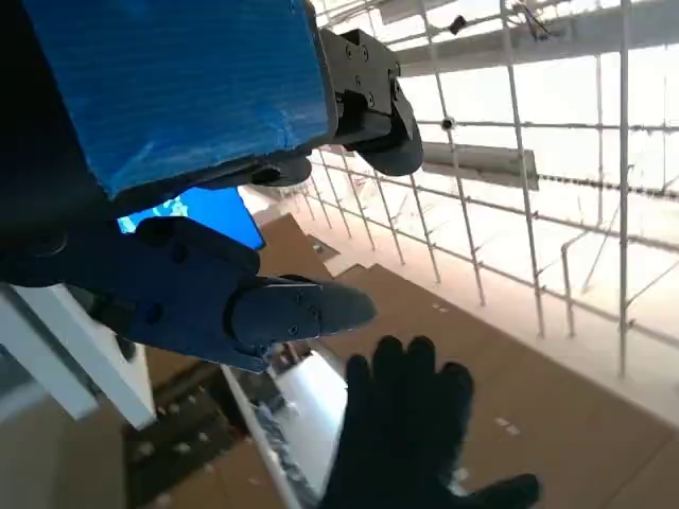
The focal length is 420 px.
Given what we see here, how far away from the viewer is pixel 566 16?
199.2 cm

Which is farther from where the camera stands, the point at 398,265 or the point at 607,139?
the point at 398,265

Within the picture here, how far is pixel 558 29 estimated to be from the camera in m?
2.04

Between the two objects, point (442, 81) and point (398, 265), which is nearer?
point (442, 81)

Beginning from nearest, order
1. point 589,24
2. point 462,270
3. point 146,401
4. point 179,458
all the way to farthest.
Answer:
1. point 146,401
2. point 589,24
3. point 179,458
4. point 462,270

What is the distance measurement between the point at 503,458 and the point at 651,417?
694mm

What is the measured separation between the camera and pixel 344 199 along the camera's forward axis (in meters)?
4.88

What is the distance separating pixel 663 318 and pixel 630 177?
0.84 metres

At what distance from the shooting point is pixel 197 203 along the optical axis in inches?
44.15

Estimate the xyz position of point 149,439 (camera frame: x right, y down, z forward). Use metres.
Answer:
(-1.291, 1.245, 2.816)

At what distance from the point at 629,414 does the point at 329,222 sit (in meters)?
3.93

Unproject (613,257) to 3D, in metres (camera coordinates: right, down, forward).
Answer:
(1.638, 0.000, 2.451)

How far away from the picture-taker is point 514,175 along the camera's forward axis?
264.1 cm

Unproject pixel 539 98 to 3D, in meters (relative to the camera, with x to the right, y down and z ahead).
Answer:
(1.113, -0.881, 2.283)

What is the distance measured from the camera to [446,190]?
3337mm

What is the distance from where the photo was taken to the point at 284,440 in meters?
2.85

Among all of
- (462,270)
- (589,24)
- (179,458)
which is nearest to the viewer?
(589,24)

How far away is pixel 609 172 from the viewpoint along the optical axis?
2212mm

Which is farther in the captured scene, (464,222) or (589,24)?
(464,222)

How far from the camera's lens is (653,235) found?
2259mm

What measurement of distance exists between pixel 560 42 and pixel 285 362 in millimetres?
2946

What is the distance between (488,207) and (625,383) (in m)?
1.39

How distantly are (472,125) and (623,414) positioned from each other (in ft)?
6.10
